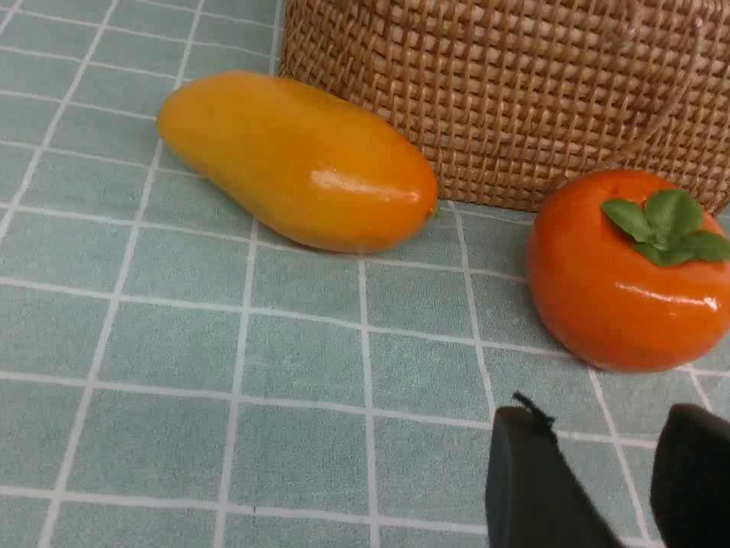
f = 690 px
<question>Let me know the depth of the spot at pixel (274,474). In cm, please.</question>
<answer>about 22.1 cm</answer>
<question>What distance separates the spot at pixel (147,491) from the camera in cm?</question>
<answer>about 20.6 cm</answer>
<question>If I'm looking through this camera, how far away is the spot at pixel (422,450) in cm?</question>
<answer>about 24.3 cm</answer>
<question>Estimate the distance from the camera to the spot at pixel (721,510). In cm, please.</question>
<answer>about 10.2 cm</answer>
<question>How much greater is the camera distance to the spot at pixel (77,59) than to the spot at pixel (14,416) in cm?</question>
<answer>about 16.3 cm</answer>
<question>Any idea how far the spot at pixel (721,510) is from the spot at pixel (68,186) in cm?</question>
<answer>about 27.6 cm</answer>
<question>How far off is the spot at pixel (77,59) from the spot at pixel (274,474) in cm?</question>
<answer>about 27.2 cm</answer>
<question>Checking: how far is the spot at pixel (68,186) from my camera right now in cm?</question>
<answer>about 29.7 cm</answer>
